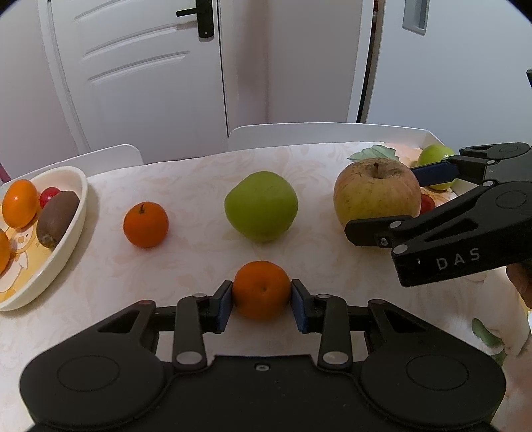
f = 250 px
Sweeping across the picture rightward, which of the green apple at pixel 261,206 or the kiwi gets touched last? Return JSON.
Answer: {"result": "the green apple"}
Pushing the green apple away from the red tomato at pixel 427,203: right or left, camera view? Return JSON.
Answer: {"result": "left"}
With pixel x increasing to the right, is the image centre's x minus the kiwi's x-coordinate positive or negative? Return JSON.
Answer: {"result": "positive"}
